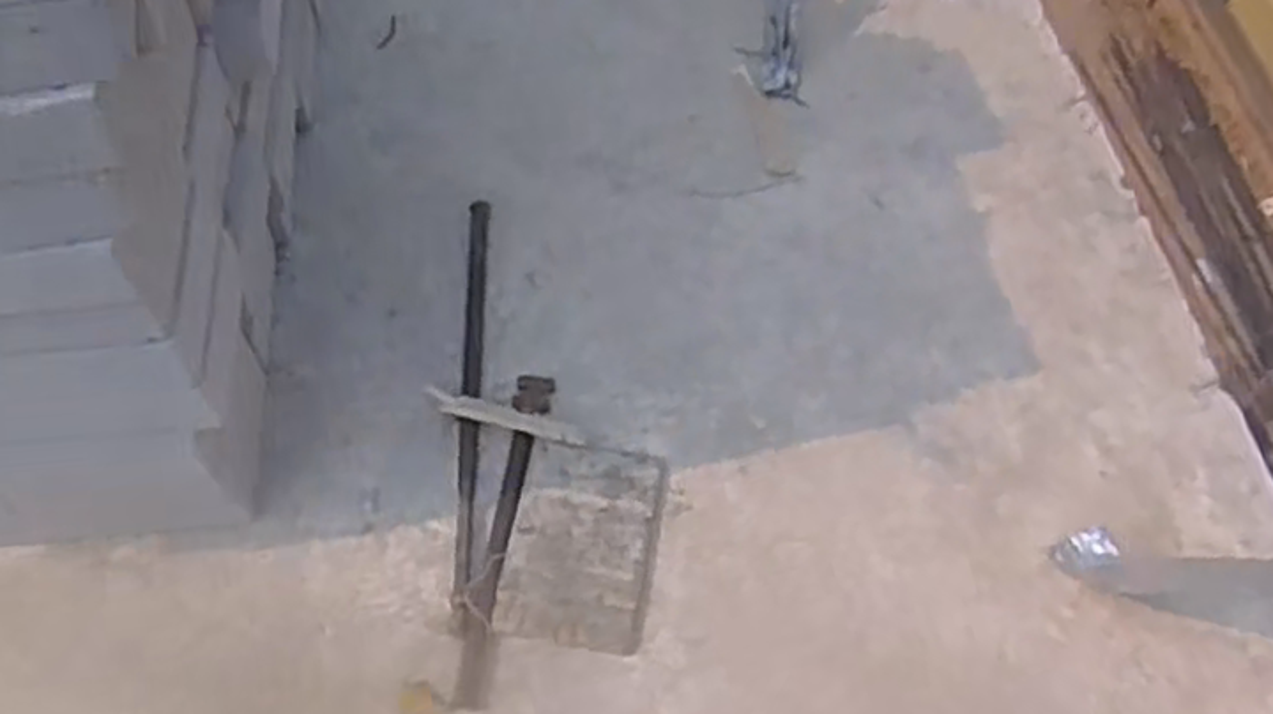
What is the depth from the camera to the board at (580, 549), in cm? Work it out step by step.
Edge pixels: (600, 446), (565, 646)
Real span across the view ≈ 23.1 cm
Apparent span = √((600 - 565)² + (646 - 446)²) = 203 px
Focal length ≈ 1200 px
Depth = focal length × real span / apparent span = 1200 × 23.1 / 203 = 136.6 cm
